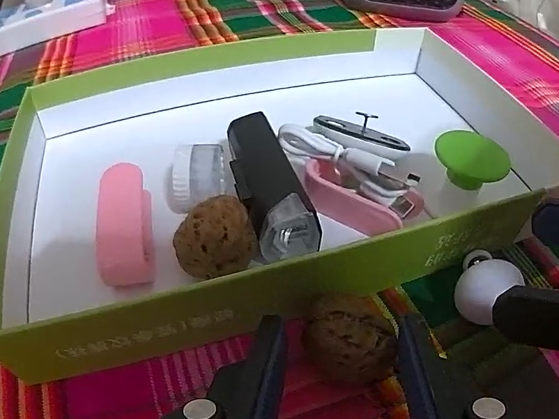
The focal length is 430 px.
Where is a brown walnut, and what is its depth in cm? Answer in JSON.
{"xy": [350, 353], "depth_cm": 11.8}
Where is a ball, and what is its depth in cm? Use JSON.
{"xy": [483, 292], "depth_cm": 14.0}
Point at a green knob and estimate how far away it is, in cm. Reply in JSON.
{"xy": [471, 158], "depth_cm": 17.1}
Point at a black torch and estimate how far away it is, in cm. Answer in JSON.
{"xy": [271, 187], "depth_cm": 15.1}
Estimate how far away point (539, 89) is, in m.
0.297
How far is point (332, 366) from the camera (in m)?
0.119
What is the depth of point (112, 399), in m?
0.116
